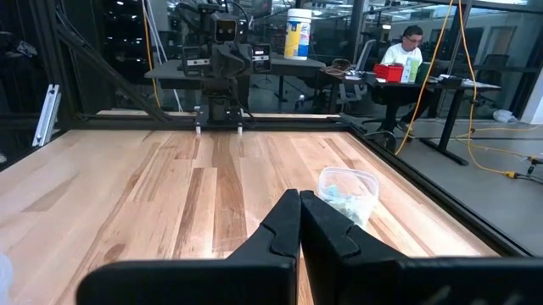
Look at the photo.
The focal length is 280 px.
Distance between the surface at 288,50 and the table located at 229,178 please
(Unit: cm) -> 95.0
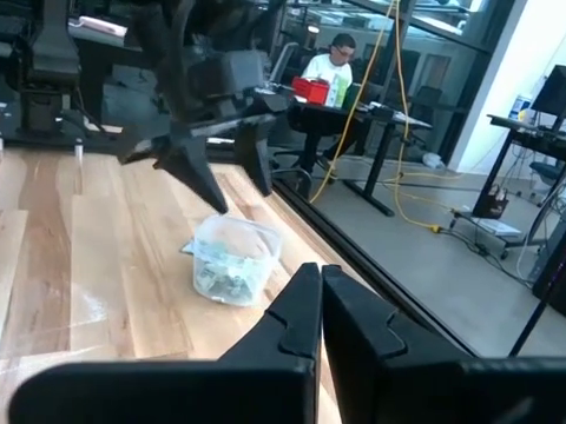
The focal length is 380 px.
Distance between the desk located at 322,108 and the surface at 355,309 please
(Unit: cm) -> 260.2
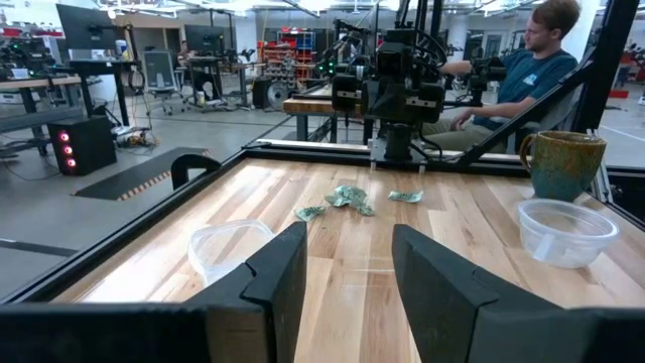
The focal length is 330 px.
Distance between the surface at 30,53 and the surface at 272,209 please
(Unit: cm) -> 368.8
